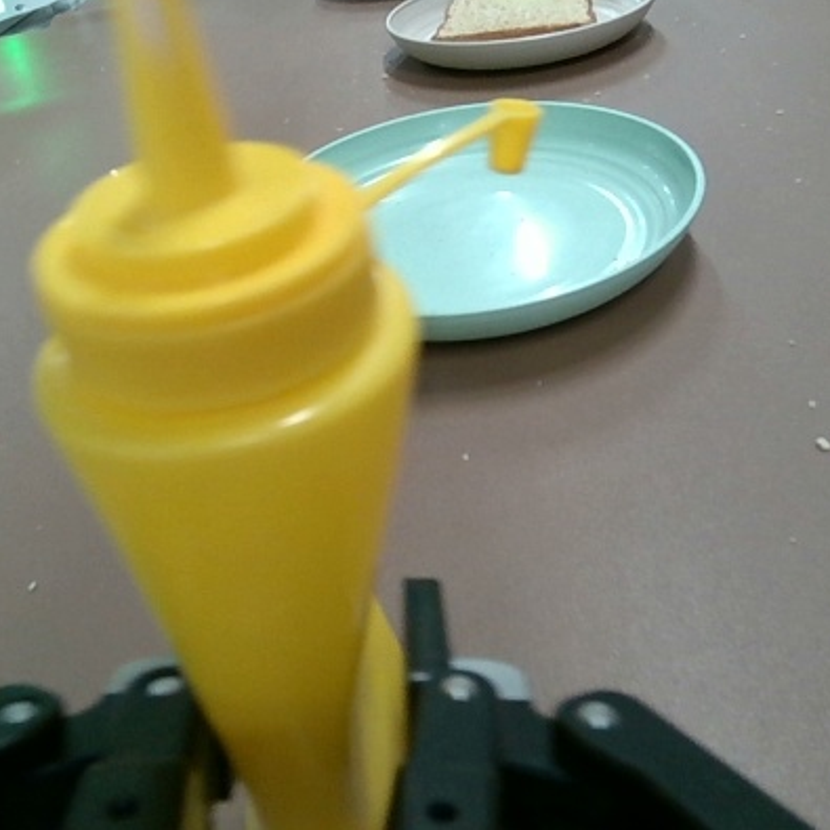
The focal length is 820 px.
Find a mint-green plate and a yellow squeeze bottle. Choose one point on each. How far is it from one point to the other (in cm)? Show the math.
Mint-green plate: pixel (501, 253), depth ≈ 35.2 cm
Yellow squeeze bottle: pixel (225, 362), depth ≈ 6.9 cm
Difference across the image ≈ 7.1 cm
Depth difference = 35.2 - 6.9 = 28.3 cm
Distance = √(difference across the image² + depth difference²) = √(7.1² + 28.3²) = 29.2 cm
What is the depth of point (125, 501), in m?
0.077
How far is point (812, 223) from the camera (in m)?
0.341
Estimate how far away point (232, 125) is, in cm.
55.8
